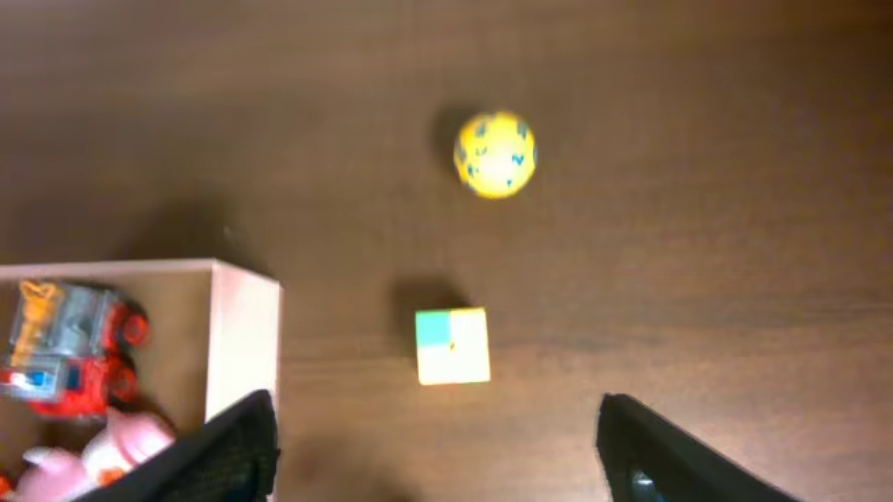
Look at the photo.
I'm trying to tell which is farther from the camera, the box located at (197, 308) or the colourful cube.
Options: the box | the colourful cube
the box
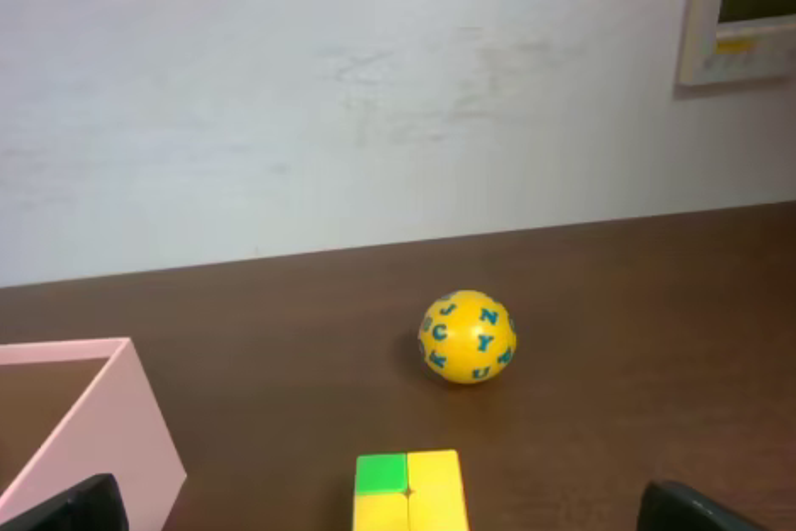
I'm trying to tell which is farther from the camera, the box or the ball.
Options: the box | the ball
the ball
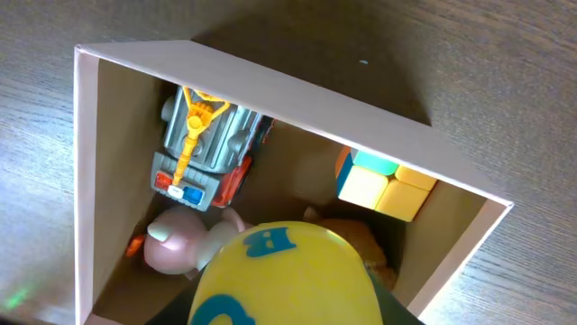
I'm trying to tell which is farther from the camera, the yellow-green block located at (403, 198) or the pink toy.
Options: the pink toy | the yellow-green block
the pink toy
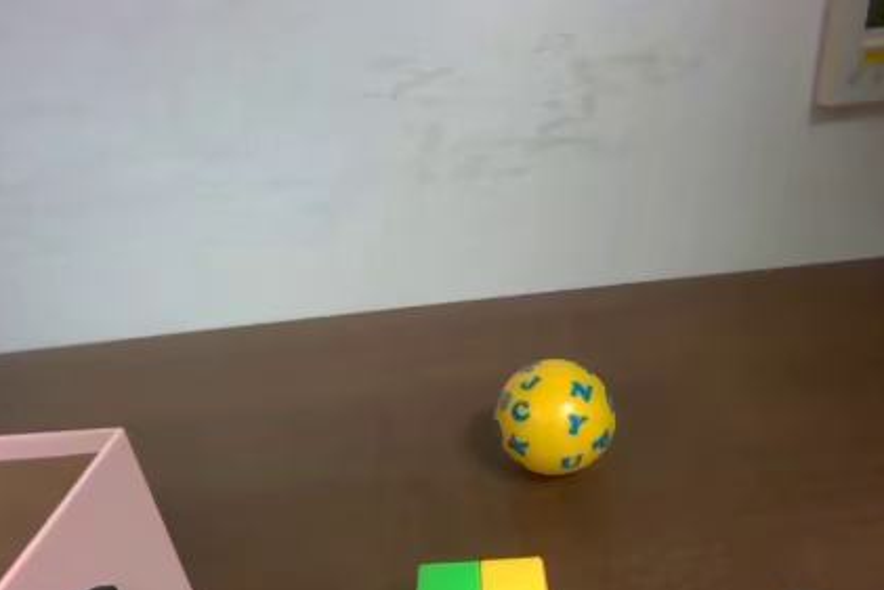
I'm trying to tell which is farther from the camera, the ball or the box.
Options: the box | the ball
the ball
